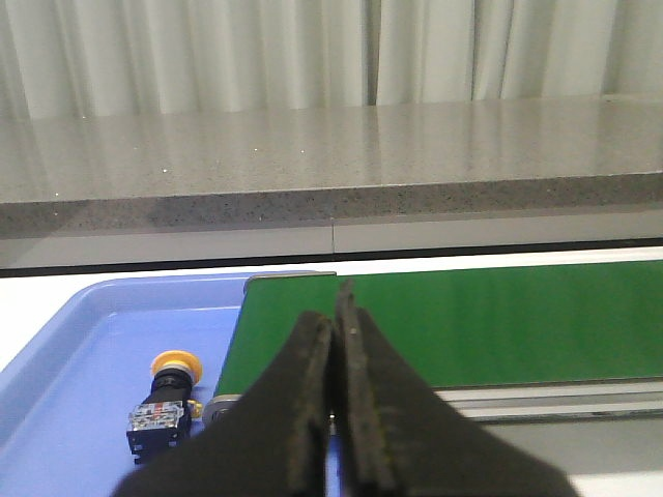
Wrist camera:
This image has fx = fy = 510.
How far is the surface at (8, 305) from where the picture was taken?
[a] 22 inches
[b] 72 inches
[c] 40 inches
a

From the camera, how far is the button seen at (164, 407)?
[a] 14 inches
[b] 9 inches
a

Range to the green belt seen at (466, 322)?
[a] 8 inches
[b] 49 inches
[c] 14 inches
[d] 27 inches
c

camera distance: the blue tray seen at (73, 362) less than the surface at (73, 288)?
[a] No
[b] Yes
b

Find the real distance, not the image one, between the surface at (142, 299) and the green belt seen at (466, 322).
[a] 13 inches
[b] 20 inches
a

